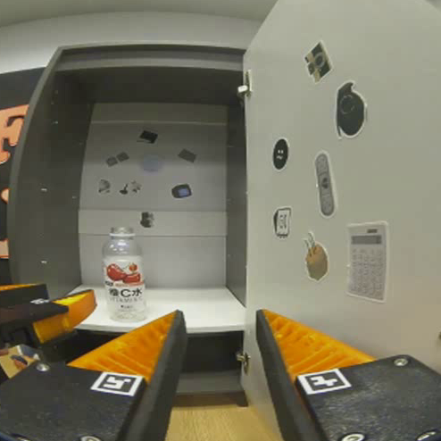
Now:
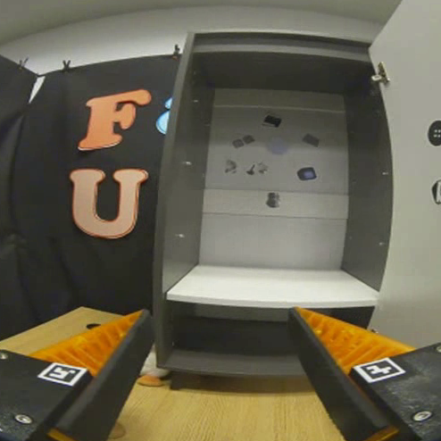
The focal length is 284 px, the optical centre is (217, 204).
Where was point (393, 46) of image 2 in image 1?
[258, 52]
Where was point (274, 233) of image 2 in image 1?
[150, 253]
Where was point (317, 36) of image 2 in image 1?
[187, 48]
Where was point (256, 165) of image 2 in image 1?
[130, 184]
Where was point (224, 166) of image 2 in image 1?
[98, 186]
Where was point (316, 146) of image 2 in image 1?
[192, 162]
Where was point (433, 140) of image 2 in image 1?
[276, 162]
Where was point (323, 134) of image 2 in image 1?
[200, 149]
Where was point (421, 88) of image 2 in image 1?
[275, 100]
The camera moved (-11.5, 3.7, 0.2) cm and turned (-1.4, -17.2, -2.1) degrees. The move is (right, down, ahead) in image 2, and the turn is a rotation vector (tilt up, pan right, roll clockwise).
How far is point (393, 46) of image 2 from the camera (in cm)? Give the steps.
In image 1: (258, 52)
Lens distortion: too large to triangulate
Depth by eye ≈ 36.4 cm
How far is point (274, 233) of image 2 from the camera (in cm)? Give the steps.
In image 1: (150, 253)
Lens distortion: too large to triangulate
Depth by eye ≈ 75.6 cm
